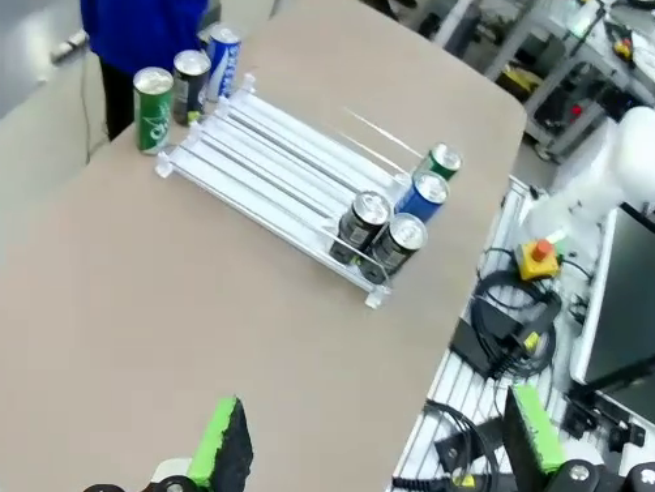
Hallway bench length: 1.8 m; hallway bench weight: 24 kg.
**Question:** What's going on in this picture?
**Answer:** A robot's gripper is over a tan table where drink cans sit on and beside a slanted white rack, with cables and equipment off to the right.

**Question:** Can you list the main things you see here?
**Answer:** Drink cans, a white rack, a table, cables, gripper fingers

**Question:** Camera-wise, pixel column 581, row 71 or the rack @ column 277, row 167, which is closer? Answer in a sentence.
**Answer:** The rack @ column 277, row 167 is nearer.

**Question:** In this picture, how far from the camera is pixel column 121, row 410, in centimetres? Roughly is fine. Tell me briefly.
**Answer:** Looks like 50 cm.

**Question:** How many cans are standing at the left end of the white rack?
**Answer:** There are three cans there.

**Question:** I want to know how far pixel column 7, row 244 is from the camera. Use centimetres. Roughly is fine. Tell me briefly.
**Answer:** Around 138 cm.

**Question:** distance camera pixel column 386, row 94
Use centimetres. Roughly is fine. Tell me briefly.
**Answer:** About 90 cm.

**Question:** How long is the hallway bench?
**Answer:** The hallway bench is 1.8 m long.

